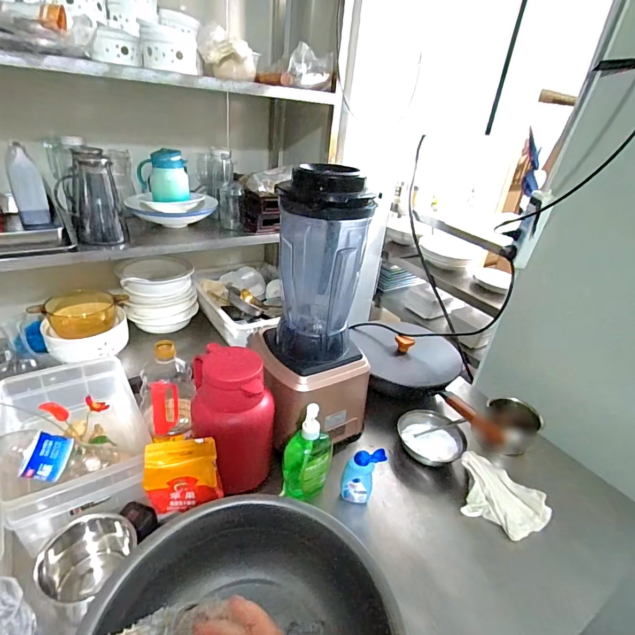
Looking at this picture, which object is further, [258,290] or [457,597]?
[258,290]

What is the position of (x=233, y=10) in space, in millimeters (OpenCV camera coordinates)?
(-293, -1072, 1362)

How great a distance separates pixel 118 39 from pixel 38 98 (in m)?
0.42

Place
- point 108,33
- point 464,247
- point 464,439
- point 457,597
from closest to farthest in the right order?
point 457,597 < point 464,439 < point 108,33 < point 464,247

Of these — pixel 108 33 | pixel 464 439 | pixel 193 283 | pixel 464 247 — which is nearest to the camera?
pixel 464 439

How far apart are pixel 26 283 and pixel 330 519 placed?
1.40 metres

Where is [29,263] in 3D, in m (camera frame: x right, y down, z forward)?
(-0.765, -0.144, 1.033)

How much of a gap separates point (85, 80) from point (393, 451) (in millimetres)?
1473

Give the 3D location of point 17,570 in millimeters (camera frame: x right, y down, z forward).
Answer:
(-435, 367, 565)

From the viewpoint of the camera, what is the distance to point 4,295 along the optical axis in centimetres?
137.7

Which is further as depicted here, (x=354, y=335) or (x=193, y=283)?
(x=193, y=283)

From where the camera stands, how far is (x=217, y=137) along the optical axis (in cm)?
152.7

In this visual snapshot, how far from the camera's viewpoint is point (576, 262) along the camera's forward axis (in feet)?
3.17

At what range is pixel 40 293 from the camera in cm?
140.1

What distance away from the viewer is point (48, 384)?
741 millimetres

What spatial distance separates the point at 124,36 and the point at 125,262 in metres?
0.68

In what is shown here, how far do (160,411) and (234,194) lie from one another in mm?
883

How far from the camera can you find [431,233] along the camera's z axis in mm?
2002

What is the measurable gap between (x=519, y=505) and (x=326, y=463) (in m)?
0.37

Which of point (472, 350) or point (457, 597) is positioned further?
point (472, 350)

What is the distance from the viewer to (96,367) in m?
0.79

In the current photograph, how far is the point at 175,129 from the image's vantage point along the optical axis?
1474 millimetres

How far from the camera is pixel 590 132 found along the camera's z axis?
0.76 metres
